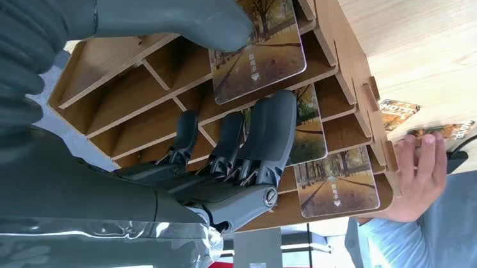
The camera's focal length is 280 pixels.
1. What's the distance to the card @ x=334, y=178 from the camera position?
In camera coordinates, the card @ x=334, y=178 has a depth of 18.3 centimeters.
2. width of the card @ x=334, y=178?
Side to side, the width of the card @ x=334, y=178 is about 5.1 centimeters.
